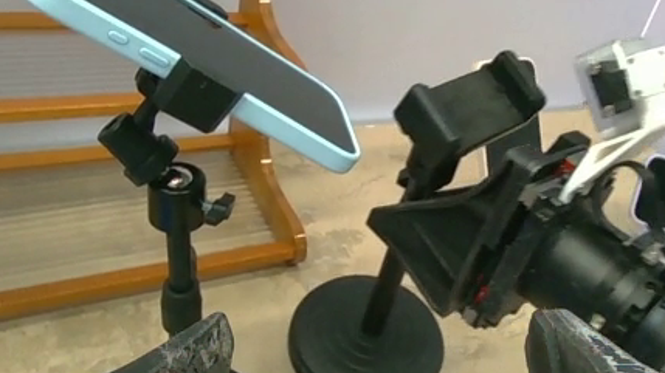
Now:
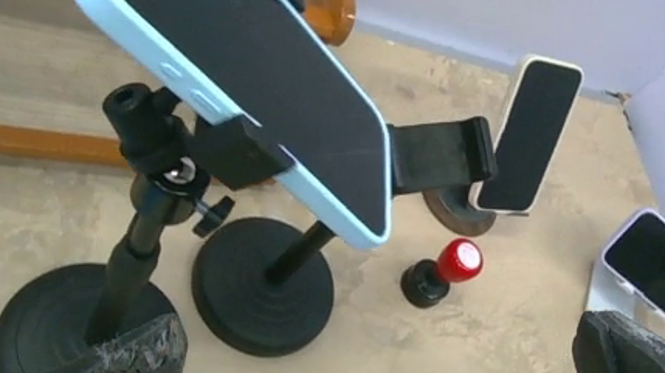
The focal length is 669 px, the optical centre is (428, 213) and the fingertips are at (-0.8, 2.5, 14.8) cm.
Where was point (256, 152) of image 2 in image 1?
[205, 81]
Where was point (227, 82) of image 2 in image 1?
[168, 43]
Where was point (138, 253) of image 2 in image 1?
[178, 287]
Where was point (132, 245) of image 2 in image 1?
[171, 282]
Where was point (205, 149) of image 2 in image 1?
[163, 100]
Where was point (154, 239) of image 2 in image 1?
[188, 265]
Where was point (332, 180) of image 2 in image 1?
[289, 111]
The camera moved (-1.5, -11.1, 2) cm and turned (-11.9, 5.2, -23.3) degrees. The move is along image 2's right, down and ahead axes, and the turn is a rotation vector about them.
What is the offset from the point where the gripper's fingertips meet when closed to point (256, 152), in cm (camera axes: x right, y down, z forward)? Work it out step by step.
Same point in image 1: (205, 81)
Lens distortion: small
With the camera's turn undone = (205, 81) rotated by (11.9, -5.2, 23.3) degrees = (225, -178)
Disparity in y = -178 - 152 = -330 px
Pixels from centre = -178 - 213 = -391 px
Depth = (focal length * move down - pixels from centre * move ahead) / disparity = (669 * (-11.1) - (-391) * 2) / (-330) = (-7425.9 - (-782)) / (-330) = -6643.9 / (-330) = 20.1 cm
Right of the camera = (x - centre x) * depth / focal length = (256 - 428) * 20.1 / 669 = -5.2 cm
Down from the camera = (y - centre y) * depth / focal length = (152 - 213) * 20.1 / 669 = -1.8 cm
Offset = (right, down, depth) - fingertips = (-5.2, -1.8, 20.1) - (-0.8, 2.5, 14.8) = (-4.4, -4.3, 5.3) cm
Between the fingers? no
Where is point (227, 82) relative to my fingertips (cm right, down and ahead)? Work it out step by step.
Same point in image 1: (168, 43)
Lens distortion: small
With the camera's turn undone = (168, 43) rotated by (11.9, -5.2, 23.3) degrees = (200, -240)
Disparity in y = -240 - 82 = -322 px
Pixels from centre = -240 - 213 = -453 px
Depth = (focal length * move down - pixels from centre * move ahead) / disparity = (669 * (-11.1) - (-453) * 2) / (-322) = (-7425.9 - (-906)) / (-322) = -6519.9 / (-322) = 20.2 cm
Right of the camera = (x - centre x) * depth / focal length = (227 - 428) * 20.2 / 669 = -6.1 cm
Down from the camera = (y - centre y) * depth / focal length = (82 - 213) * 20.2 / 669 = -4.0 cm
Offset = (right, down, depth) - fingertips = (-6.1, -4.0, 20.2) - (-0.8, 2.5, 14.8) = (-5.3, -6.5, 5.4) cm
Between the fingers? no
